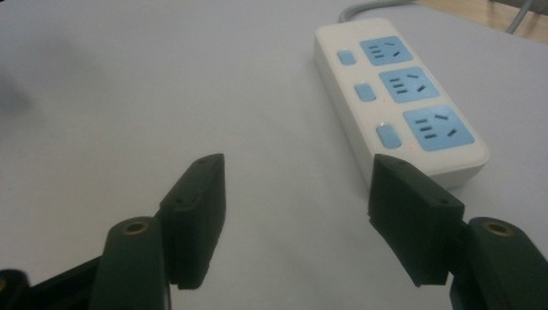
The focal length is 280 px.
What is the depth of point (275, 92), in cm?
25.1
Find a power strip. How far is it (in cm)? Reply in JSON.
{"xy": [403, 122], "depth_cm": 18.5}
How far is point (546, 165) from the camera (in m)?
0.194
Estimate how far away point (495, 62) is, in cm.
25.5
